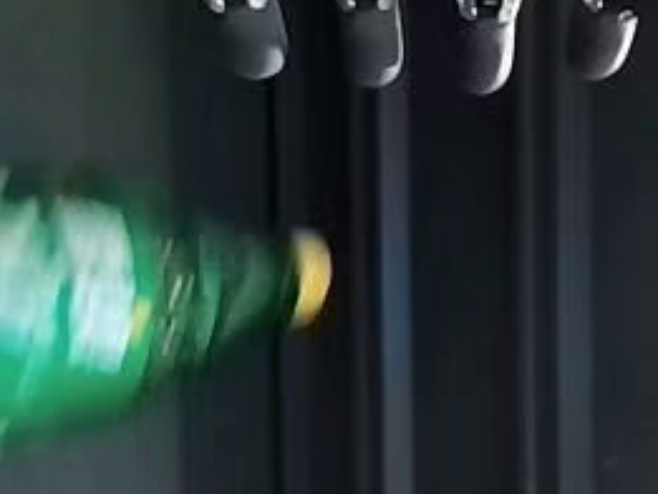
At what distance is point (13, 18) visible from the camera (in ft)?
1.295

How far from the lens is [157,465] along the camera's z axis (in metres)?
0.440

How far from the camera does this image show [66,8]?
1.344 ft

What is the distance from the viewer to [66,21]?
16.14 inches
